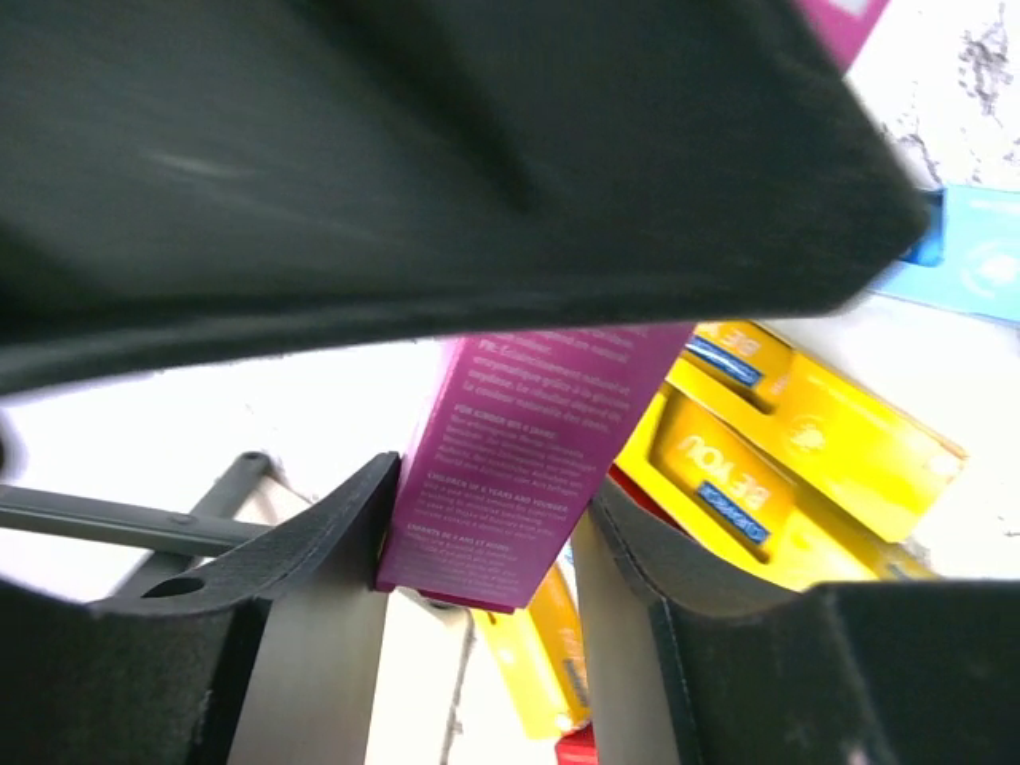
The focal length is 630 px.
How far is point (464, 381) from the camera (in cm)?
9.7
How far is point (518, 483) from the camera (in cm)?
10.9
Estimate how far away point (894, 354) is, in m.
0.231
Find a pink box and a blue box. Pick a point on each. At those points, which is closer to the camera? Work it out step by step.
Pink box: pixel (536, 410), depth ≈ 10.0 cm
Blue box: pixel (961, 270), depth ≈ 19.0 cm
Comparison: 10.0 < 19.0
Closer to the camera: pink box
